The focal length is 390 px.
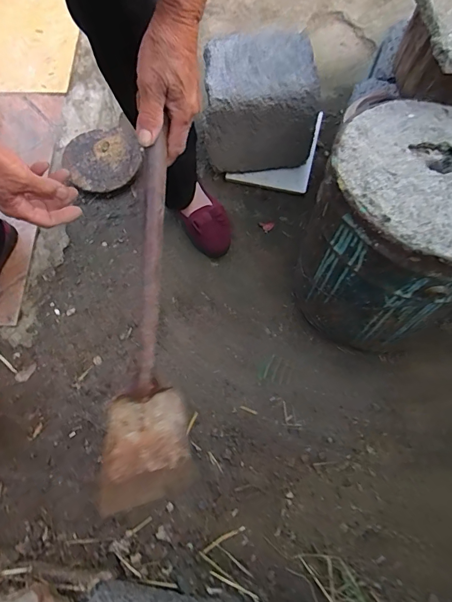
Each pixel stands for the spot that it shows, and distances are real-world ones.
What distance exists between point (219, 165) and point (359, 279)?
0.44 m

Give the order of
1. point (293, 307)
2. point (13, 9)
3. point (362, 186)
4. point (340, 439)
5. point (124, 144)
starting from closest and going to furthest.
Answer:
point (362, 186) < point (340, 439) < point (293, 307) < point (124, 144) < point (13, 9)

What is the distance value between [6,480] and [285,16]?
4.121 feet

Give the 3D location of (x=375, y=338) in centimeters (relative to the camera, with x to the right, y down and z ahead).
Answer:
(25.4, 6.5, 65.8)

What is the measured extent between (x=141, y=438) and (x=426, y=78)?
0.71 m

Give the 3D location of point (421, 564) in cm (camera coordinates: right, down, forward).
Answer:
(30.6, 41.3, 60.3)

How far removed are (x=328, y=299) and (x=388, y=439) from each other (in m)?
0.27

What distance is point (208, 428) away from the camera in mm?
704

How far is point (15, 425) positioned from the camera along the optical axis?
696 millimetres

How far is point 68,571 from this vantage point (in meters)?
0.58

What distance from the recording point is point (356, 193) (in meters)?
0.48

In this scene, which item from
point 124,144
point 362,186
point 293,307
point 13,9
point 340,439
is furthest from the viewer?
point 13,9

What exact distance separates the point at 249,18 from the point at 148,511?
3.970ft

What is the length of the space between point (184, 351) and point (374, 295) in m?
0.37

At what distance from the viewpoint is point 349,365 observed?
730 millimetres

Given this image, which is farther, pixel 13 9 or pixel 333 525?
pixel 13 9

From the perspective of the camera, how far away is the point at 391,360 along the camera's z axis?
72.2 centimetres

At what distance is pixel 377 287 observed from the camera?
53.6 cm

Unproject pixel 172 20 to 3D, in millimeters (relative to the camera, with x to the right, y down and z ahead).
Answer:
(-48, -253, 348)

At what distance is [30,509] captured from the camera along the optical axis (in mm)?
640

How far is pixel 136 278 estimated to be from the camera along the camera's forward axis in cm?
80.3

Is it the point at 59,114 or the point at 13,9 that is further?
the point at 13,9

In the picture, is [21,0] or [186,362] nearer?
[186,362]
